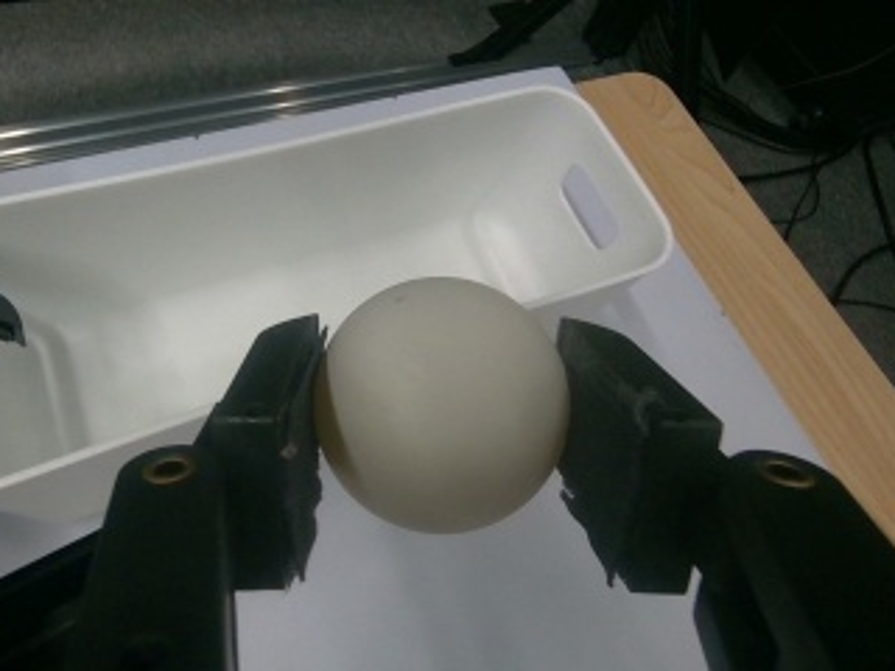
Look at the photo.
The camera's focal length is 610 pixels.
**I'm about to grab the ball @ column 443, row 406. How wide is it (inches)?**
I'd say 1.4 inches.

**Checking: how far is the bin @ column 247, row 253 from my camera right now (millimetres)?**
286 millimetres or so.

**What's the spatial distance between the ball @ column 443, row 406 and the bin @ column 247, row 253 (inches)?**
Best guess: 8.7 inches.

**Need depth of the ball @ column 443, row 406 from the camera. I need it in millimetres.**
It's roughly 83 millimetres from the lens.

